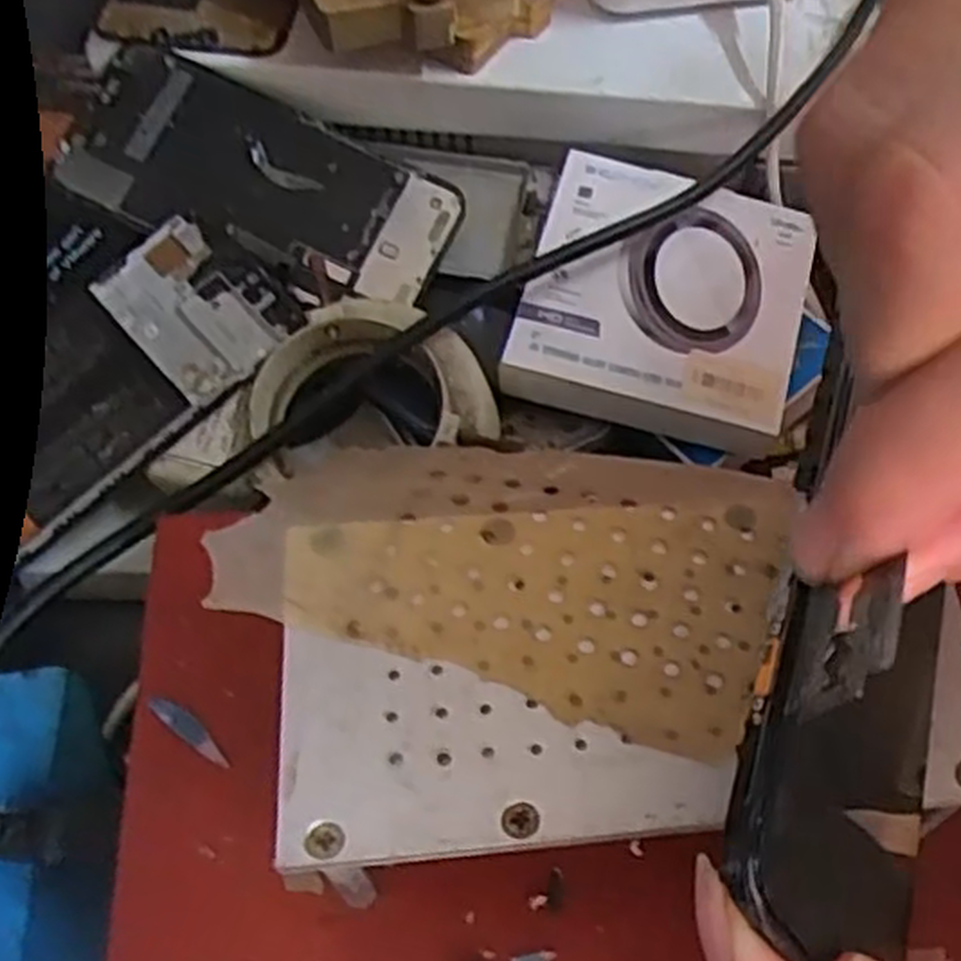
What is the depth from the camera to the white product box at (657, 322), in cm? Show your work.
Opposite edges: (520, 298), (794, 368)
True size across the line of sight ≈ 11.0 cm
Size in pixels = sqrt((794 - 520)^2 + (368 - 298)^2) = 283 px
Focal length ≈ 1010 px
Distance from the camera = focal length * true size / size in pixels = 1010 * 11.0 / 283 = 39.3 cm
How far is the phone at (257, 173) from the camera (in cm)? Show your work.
Opposite edges: (88, 104), (432, 276)
True size across the line of sight ≈ 14.9 cm
Size in pixels = sqrt((432 - 88)^2 + (276 - 104)^2) = 385 px
Distance from the camera = focal length * true size / size in pixels = 1010 * 14.9 / 385 = 39.1 cm
